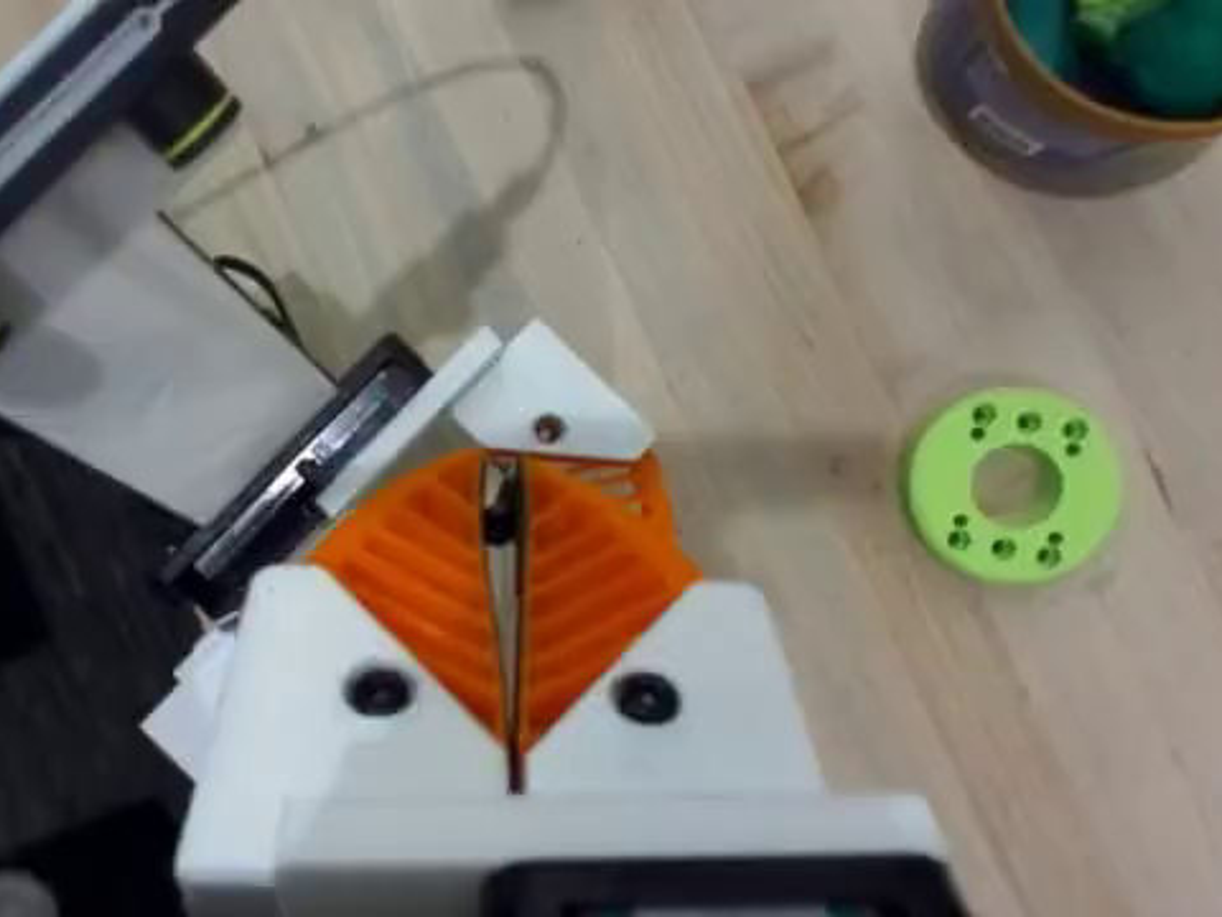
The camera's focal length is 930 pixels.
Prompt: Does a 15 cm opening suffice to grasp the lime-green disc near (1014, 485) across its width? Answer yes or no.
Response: Yes.

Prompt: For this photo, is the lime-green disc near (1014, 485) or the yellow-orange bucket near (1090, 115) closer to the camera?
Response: The yellow-orange bucket.

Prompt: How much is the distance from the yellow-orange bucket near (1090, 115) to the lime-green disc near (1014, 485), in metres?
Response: Around 0.167 m.

